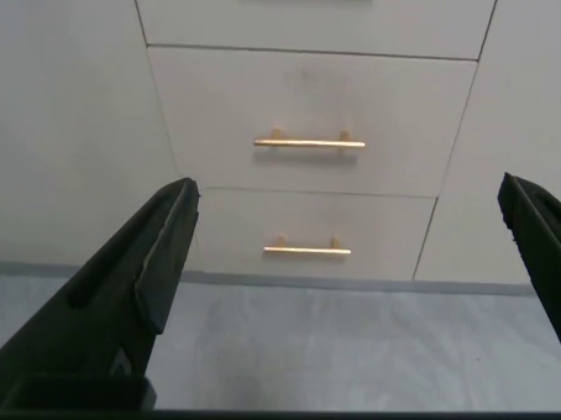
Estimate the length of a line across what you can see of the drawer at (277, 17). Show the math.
Real span: about 41.8 cm
Edge pixels: (141, 17), (488, 17)
Apparent span = 488 - 141 = 347 px
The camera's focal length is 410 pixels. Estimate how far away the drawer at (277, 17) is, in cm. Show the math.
Distance from the camera = focal length * real span / apparent span = 410 * 41.8 / 347 = 49.4 cm
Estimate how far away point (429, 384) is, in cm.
72.9
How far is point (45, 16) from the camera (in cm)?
48.4
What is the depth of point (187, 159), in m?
0.638
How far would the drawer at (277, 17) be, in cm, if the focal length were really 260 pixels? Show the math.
Distance from the camera = focal length * real span / apparent span = 260 * 41.8 / 347 = 31.3 cm
